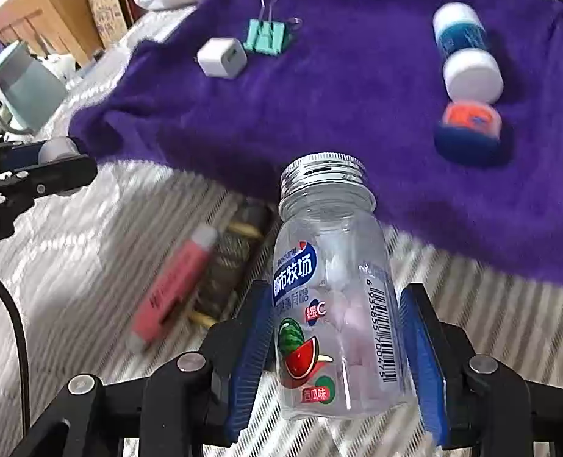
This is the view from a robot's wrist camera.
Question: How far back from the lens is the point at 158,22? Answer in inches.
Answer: Approximately 16.5 in

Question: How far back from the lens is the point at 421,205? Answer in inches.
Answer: Approximately 5.9 in

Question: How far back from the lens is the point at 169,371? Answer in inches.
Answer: Approximately 3.0 in

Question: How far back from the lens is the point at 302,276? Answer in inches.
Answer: Approximately 3.9 in

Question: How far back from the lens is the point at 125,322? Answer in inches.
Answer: Approximately 8.4 in

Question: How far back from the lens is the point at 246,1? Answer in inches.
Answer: Approximately 12.7 in

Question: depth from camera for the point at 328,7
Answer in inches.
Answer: Approximately 11.4 in

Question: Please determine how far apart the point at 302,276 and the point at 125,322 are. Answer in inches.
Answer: Approximately 6.3 in

